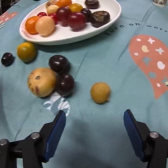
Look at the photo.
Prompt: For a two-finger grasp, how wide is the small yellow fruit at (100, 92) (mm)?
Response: 27 millimetres.

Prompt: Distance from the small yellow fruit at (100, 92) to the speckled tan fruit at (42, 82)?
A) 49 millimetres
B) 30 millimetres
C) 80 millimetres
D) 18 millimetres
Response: C) 80 millimetres

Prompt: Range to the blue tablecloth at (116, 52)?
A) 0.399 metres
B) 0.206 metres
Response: B) 0.206 metres

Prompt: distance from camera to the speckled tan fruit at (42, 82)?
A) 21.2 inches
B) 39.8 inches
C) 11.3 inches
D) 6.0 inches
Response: D) 6.0 inches

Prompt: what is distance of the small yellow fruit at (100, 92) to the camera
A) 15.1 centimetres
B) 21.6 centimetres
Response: A) 15.1 centimetres

